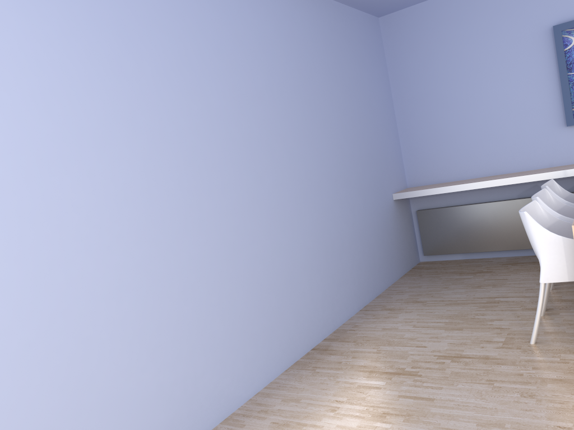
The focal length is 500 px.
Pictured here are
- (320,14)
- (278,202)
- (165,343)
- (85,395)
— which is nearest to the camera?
(85,395)

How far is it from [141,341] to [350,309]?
213 cm

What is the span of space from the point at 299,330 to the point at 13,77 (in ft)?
7.57

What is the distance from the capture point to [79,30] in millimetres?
2252

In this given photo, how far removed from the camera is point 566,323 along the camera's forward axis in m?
3.14

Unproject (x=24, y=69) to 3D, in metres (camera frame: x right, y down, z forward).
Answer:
(-1.07, -0.59, 2.02)

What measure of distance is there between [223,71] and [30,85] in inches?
50.4

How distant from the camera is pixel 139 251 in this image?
239cm

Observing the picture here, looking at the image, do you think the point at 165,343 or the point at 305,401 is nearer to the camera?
the point at 165,343

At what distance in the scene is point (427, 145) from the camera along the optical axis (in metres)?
5.28

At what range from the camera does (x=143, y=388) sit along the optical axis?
2331mm

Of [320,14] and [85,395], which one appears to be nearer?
[85,395]

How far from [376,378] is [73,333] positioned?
66.6 inches

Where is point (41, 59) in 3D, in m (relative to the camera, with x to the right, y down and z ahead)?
(-1.03, -0.66, 2.09)

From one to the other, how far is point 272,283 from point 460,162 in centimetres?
284

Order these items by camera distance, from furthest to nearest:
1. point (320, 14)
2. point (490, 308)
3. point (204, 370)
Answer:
point (320, 14) → point (490, 308) → point (204, 370)

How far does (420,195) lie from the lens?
195 inches

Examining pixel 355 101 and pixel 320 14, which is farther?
pixel 355 101

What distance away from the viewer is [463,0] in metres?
4.84

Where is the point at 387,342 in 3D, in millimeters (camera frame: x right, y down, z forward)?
(686, 874, 3407)

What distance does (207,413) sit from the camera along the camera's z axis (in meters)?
2.65

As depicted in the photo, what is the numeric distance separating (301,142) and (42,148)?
2040mm

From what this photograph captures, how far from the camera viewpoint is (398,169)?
5.31m
